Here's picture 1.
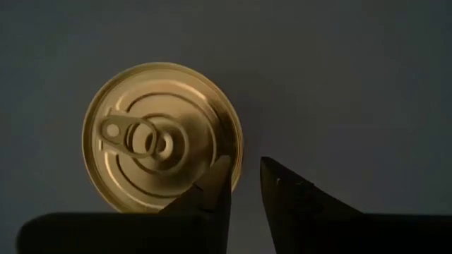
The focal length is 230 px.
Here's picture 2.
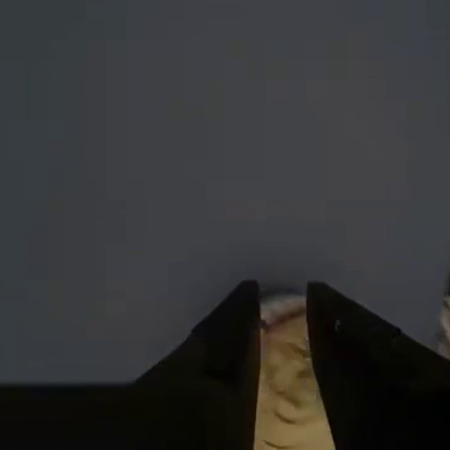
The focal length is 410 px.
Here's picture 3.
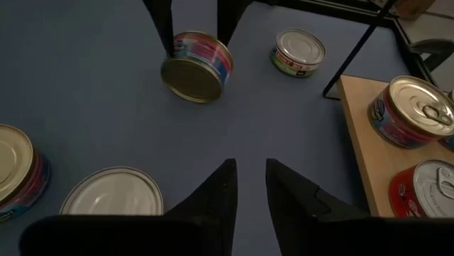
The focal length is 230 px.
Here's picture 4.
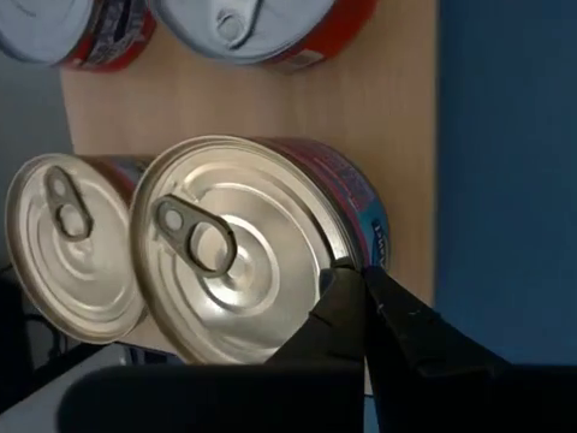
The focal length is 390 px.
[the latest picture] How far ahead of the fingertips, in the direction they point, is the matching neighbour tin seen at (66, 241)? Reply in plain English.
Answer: About 6.1 cm, forward only.
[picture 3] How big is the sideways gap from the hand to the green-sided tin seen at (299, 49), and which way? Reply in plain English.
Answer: Roughly 10.3 cm right for the green-sided tin seen at (299, 49).
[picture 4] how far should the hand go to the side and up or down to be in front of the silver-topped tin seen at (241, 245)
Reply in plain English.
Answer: The move is 3.8 cm left and 0.7 cm up.
